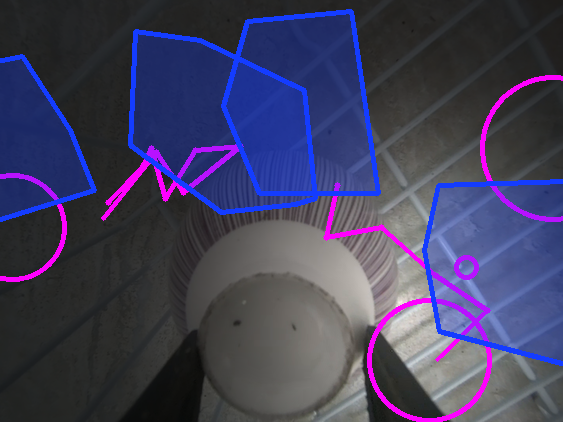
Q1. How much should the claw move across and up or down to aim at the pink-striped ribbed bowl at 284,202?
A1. 0.003 meters right, 0.039 meters up

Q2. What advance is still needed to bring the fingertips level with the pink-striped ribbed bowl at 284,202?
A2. 0.027 meters

